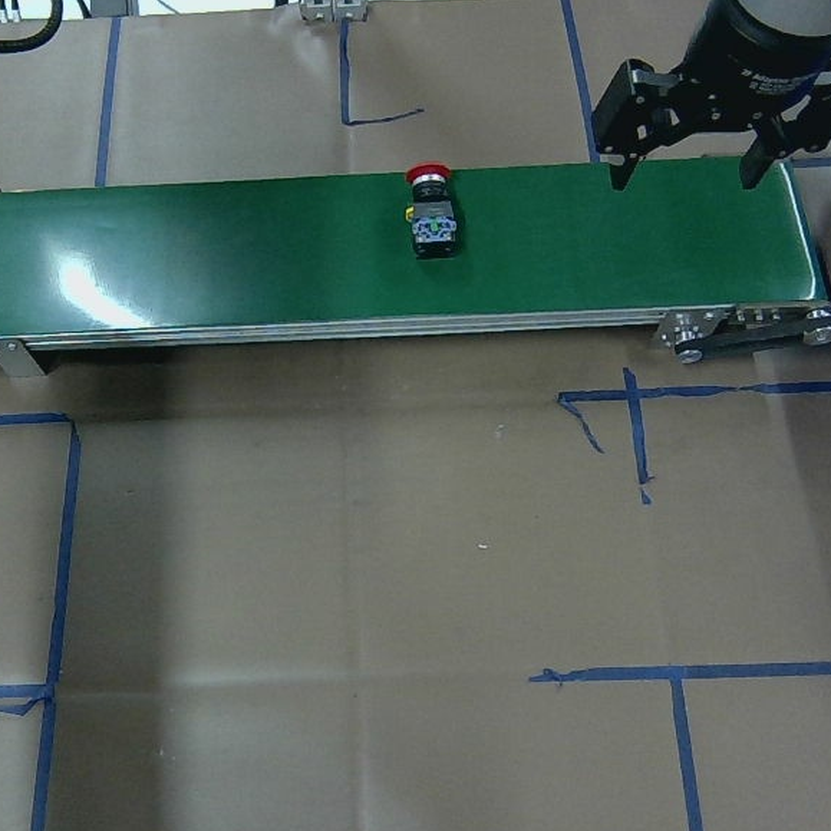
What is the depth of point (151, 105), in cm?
103.9
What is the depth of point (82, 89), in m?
1.051
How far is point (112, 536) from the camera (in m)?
0.846
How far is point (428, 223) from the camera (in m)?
0.847
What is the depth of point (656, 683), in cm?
77.3
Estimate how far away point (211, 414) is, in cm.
88.9
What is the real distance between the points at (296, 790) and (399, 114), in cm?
64.9
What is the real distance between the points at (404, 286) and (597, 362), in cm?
18.9
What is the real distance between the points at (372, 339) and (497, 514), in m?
0.196
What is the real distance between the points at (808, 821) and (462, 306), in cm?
46.8
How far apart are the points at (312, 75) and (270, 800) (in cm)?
70.7
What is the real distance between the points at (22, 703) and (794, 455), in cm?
66.6
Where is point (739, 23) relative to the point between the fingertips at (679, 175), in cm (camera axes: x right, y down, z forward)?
-2.1, -4.5, -15.3
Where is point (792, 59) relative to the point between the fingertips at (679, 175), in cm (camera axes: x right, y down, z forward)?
0.5, -2.3, -16.1
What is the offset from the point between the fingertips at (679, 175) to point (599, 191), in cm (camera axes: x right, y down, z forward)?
-0.8, -3.0, 17.9
